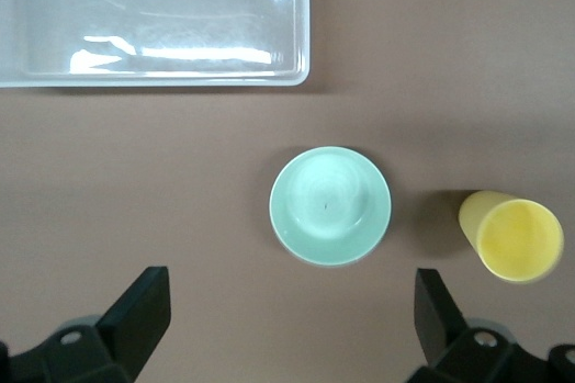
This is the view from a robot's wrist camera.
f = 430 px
I need to move sideways to line up with the yellow cup, and the move is 0.208 metres right.
From the end effector fingertips to the mint-green bowl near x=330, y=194 it is 0.296 metres.
Looking through the camera, the yellow cup is about 0.423 metres away.
